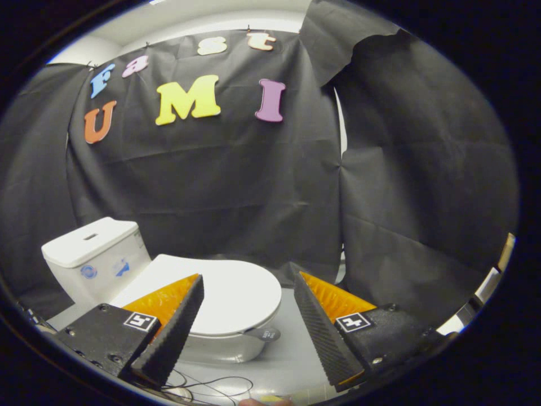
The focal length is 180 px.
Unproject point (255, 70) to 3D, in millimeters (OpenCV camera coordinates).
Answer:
(-59, -878, 769)

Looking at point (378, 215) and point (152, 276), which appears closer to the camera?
point (152, 276)

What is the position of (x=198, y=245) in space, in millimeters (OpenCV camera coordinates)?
(-440, 299, 1035)

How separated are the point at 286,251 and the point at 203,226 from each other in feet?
1.742

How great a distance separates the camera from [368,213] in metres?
0.643

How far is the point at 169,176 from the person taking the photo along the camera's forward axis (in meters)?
0.909

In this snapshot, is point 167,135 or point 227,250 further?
point 227,250

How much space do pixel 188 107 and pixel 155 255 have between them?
1114 millimetres

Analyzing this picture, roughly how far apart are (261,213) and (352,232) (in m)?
0.508

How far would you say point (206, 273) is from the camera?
47.5cm

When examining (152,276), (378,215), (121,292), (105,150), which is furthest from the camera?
(105,150)

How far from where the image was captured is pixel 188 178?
3.029 feet

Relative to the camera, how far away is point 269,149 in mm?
929

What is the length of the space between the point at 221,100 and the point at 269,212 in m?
0.778

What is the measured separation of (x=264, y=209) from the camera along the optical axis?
1016mm

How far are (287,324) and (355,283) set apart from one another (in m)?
0.375

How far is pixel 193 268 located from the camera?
502mm

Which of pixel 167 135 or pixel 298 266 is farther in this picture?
pixel 298 266

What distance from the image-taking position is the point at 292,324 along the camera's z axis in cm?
63.3

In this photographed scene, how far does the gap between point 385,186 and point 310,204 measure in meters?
0.457

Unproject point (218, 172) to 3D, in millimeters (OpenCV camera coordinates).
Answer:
(-276, -190, 932)

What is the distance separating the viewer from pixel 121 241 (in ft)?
1.369

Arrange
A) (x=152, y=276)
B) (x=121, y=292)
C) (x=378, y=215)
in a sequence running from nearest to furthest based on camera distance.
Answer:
(x=121, y=292) < (x=152, y=276) < (x=378, y=215)
